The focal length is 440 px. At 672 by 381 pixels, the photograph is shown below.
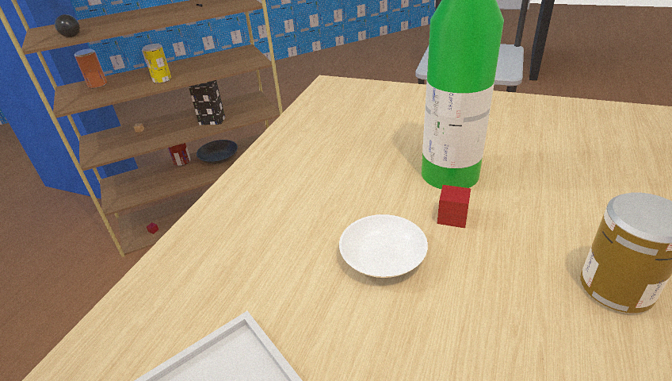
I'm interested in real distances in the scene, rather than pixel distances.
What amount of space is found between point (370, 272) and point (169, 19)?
1292 millimetres

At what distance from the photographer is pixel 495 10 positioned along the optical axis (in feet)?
1.707

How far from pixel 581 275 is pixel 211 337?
41.5 cm

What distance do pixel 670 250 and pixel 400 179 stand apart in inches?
13.93

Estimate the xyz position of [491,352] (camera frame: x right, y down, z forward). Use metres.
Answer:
(0.156, 0.162, 0.444)

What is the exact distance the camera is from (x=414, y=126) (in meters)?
0.813

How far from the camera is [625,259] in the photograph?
43.1 centimetres

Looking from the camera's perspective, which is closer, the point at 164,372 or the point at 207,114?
the point at 164,372

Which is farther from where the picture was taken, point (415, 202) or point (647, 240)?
point (415, 202)

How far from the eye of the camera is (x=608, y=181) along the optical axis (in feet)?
2.125

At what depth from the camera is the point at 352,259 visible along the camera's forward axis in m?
0.544

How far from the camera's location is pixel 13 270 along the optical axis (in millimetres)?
1775

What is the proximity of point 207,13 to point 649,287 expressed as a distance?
145.8 centimetres

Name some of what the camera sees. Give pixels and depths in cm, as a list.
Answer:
- bowl (383, 245): 56.8 cm
- can (631, 253): 42.4 cm
- block (453, 205): 57.3 cm

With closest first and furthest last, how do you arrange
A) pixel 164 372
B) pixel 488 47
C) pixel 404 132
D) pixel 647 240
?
pixel 647 240, pixel 164 372, pixel 488 47, pixel 404 132

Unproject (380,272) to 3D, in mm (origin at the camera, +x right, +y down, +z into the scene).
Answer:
(54, 98, 531)

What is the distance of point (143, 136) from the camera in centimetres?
170.1

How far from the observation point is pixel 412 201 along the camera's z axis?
64.2cm
